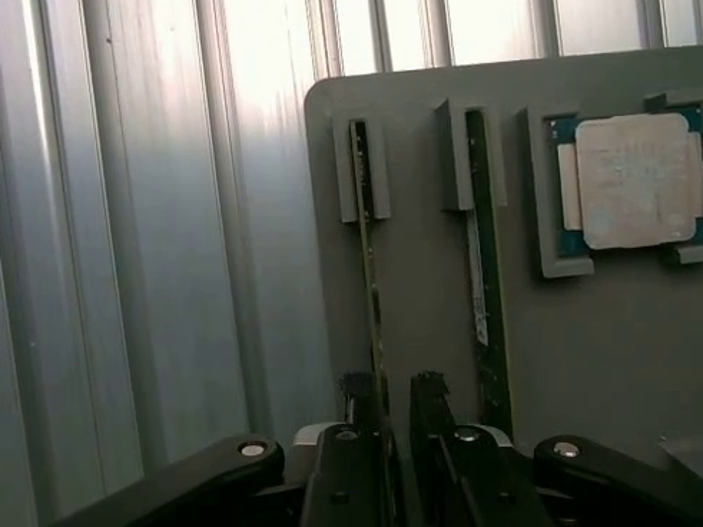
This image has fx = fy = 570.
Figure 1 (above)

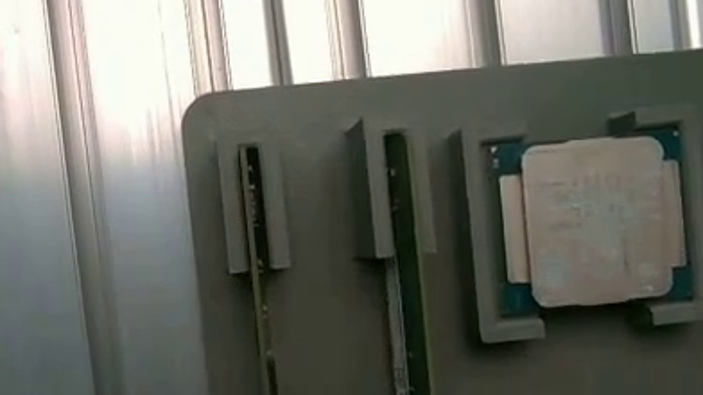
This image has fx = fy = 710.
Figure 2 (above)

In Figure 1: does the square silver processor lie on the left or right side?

Right

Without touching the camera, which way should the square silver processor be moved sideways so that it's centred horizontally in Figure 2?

Left

